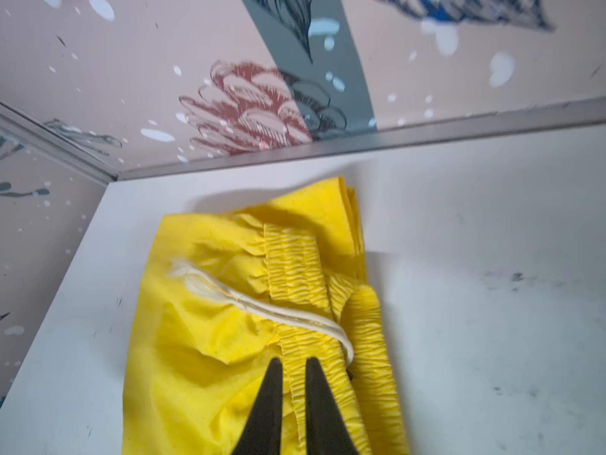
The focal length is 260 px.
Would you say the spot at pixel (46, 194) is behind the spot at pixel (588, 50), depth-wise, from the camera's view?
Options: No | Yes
Yes
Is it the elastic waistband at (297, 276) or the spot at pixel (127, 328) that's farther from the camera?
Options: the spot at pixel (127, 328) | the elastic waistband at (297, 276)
the spot at pixel (127, 328)
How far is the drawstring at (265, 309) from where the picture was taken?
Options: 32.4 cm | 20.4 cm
20.4 cm
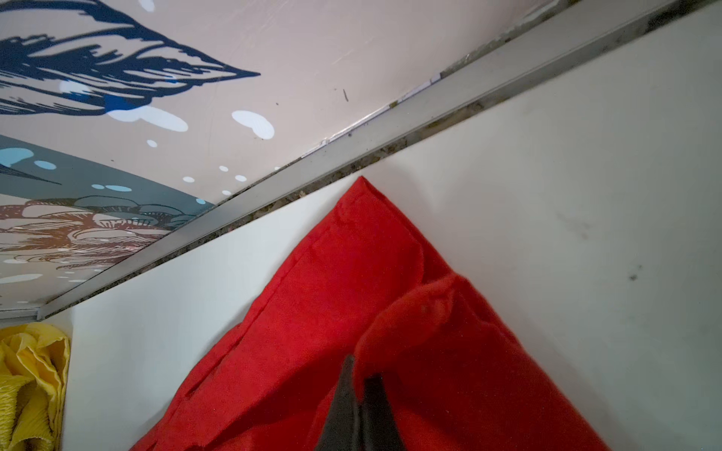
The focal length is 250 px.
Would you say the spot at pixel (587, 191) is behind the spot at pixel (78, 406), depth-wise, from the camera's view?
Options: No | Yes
No
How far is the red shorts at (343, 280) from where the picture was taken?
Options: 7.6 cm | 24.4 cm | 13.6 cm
13.6 cm
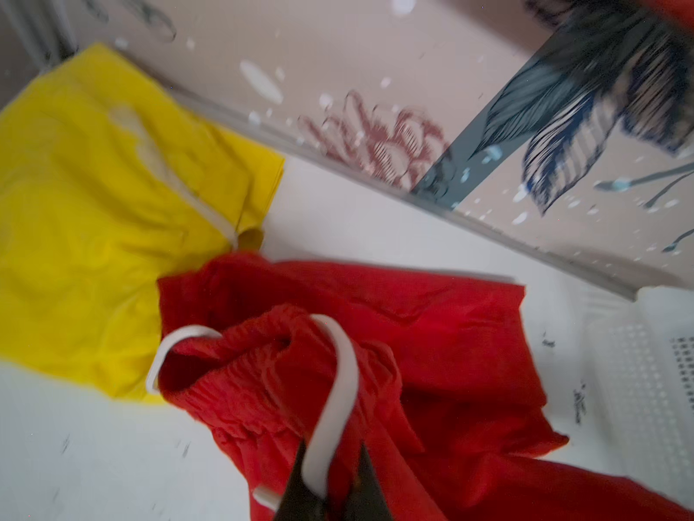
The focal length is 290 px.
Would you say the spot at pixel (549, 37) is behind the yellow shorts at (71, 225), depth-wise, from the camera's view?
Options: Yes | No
Yes
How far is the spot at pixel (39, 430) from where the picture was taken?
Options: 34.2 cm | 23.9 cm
23.9 cm
